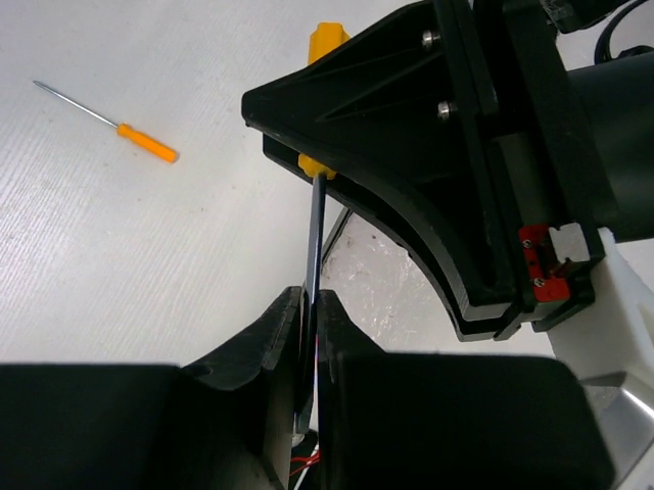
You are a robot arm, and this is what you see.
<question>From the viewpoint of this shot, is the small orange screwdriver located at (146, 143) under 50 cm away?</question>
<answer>yes</answer>
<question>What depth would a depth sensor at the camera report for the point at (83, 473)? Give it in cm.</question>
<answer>3 cm</answer>
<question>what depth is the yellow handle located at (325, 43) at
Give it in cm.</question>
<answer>15 cm</answer>
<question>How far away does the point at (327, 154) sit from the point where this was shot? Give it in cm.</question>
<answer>13 cm</answer>
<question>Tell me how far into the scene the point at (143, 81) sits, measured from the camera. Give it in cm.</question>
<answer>34 cm</answer>
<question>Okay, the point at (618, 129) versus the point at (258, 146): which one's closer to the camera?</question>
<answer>the point at (618, 129)</answer>
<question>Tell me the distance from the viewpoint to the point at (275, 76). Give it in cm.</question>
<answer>38 cm</answer>
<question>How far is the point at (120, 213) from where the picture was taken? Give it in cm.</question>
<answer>35 cm</answer>
